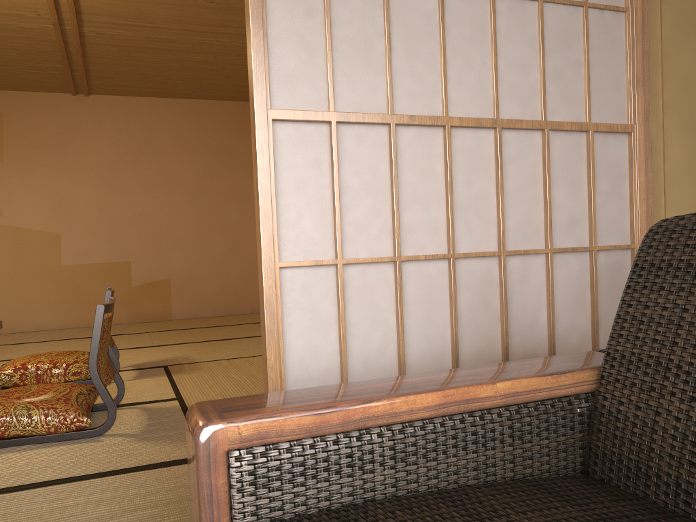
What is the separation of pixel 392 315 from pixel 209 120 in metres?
5.16

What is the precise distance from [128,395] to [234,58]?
3491 millimetres

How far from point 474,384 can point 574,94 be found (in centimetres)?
284

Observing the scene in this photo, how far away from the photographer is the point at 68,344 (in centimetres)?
525

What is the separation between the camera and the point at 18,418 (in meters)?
2.38

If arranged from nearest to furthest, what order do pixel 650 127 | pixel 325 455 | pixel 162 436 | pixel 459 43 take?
1. pixel 325 455
2. pixel 650 127
3. pixel 162 436
4. pixel 459 43

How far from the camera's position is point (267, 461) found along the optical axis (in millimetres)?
758

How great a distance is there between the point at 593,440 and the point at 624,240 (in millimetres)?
2738

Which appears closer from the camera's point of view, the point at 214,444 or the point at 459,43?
the point at 214,444

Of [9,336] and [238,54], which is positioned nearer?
[238,54]

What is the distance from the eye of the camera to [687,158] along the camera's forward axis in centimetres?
164

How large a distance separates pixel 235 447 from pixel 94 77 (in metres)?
6.02

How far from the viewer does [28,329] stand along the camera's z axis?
6.32 meters

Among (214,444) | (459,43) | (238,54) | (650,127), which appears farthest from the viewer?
(238,54)

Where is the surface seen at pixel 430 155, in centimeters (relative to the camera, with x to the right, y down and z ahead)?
(39, -56, 288)

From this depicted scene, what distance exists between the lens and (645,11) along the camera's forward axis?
1.49 m

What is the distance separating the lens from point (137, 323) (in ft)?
21.9

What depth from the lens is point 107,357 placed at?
272cm

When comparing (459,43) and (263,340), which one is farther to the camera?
(459,43)

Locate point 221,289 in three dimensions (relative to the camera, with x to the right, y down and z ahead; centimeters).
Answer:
(-147, 19, 704)

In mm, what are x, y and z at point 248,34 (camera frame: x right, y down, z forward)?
(-193, -464, 1171)

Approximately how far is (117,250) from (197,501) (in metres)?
6.35

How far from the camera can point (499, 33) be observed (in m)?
3.12
